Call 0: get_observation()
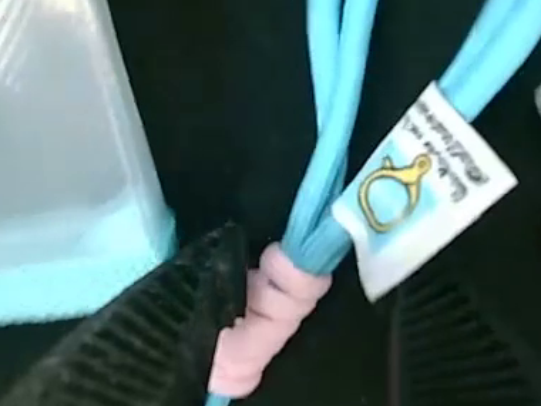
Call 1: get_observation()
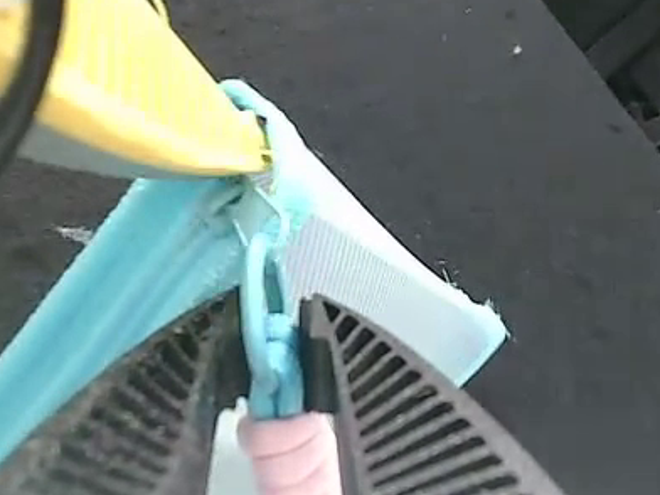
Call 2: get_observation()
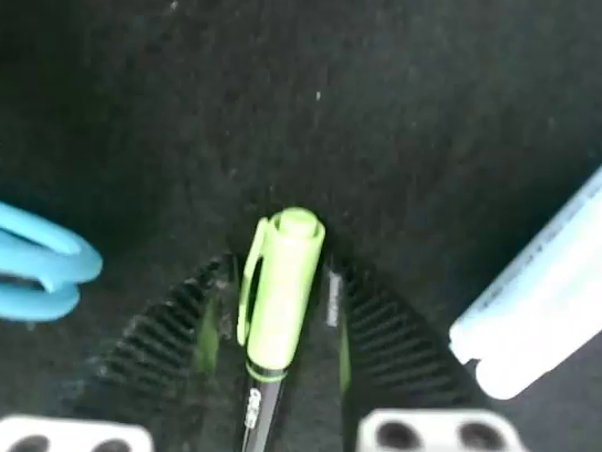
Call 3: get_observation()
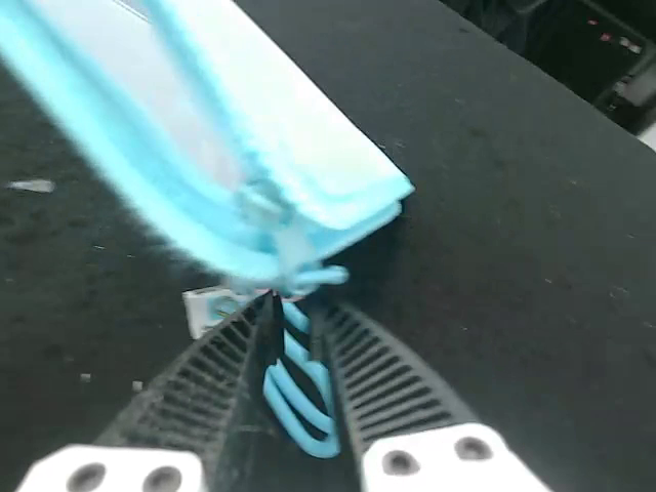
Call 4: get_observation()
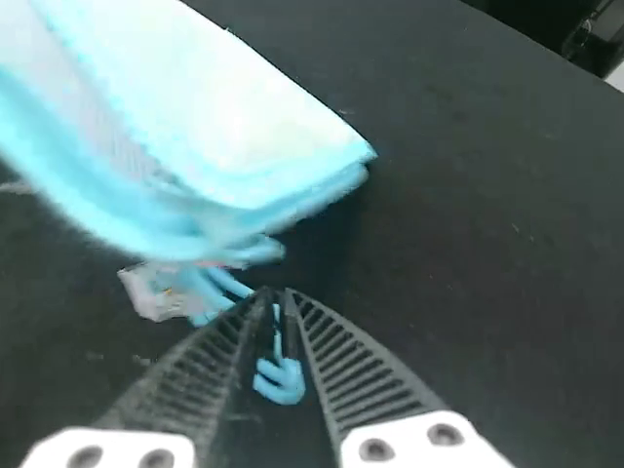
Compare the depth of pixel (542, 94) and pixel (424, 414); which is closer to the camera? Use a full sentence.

Between pixel (424, 414) and pixel (542, 94), the nearer to the camera turns out to be pixel (424, 414).

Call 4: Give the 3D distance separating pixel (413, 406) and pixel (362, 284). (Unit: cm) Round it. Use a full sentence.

Measured in 3D, the distance from pixel (413, 406) to pixel (362, 284) is 14 cm.

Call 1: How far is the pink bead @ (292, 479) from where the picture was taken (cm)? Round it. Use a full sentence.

Measured from the camera, the pink bead @ (292, 479) is 14 cm away.

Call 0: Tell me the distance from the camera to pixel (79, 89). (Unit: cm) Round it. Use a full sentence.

The scene depth at pixel (79, 89) is 13 cm.

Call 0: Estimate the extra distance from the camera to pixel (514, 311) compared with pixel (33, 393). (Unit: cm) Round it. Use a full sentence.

Relative to the camera, pixel (514, 311) is deeper than pixel (33, 393) by 5 cm.

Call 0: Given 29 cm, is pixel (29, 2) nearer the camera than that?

Yes.

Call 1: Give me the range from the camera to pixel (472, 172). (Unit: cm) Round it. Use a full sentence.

Relative to the camera, pixel (472, 172) sits at a depth of 42 cm.

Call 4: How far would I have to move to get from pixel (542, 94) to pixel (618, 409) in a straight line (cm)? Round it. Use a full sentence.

Measured in 3D, the distance from pixel (542, 94) to pixel (618, 409) is 22 cm.

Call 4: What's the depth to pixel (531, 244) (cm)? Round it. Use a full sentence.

The distance between the lens and pixel (531, 244) is 26 cm.

